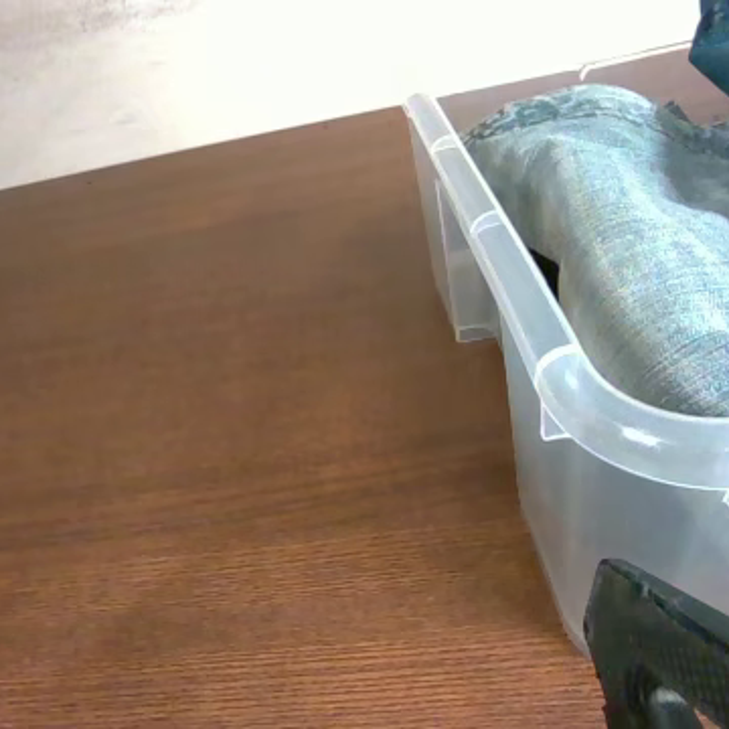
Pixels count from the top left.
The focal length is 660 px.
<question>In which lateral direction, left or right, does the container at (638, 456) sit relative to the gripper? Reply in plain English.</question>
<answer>In the photo, the container at (638, 456) is found to the right of the gripper.</answer>
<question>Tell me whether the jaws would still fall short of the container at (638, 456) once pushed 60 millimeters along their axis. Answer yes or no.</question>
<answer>no</answer>
